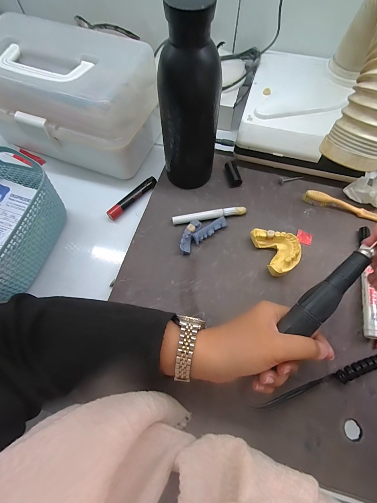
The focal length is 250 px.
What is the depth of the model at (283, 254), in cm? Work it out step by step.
Edges: (254, 228), (281, 276)
Physical size across the view ~ 7.2 cm
Size in the image = sqrt((281 - 254)**2 + (276 - 228)**2) = 55 px
Depth = focal length * physical size / size in the image = 250 * 7.2 / 55 = 32.7 cm
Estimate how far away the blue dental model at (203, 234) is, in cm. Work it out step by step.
Edges: (180, 250), (224, 217)
Physical size across the view ~ 7.6 cm
Size in the image = sqrt((224 - 180)**2 + (250 - 217)**2) = 55 px
Depth = focal length * physical size / size in the image = 250 * 7.6 / 55 = 34.5 cm
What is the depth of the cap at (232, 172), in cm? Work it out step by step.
Edges: (227, 161), (237, 187)
Physical size across the view ~ 4.4 cm
Size in the image = sqrt((237 - 227)**2 + (187 - 161)**2) = 28 px
Depth = focal length * physical size / size in the image = 250 * 4.4 / 28 = 39.3 cm
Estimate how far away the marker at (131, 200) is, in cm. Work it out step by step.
Edges: (109, 217), (155, 178)
Physical size across the view ~ 8.9 cm
Size in the image = sqrt((155 - 109)**2 + (217 - 178)**2) = 60 px
Depth = focal length * physical size / size in the image = 250 * 8.9 / 60 = 37.1 cm
